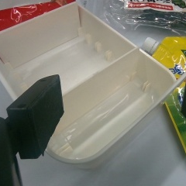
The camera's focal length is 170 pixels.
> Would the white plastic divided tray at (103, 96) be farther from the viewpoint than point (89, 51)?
no
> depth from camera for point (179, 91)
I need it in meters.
0.203 meters.
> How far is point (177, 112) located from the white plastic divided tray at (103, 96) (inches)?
That's roughly 3.6 inches.
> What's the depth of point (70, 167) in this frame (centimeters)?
It's roughly 18.0 centimeters from the lens.
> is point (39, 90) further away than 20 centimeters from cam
no
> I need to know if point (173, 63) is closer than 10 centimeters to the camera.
no
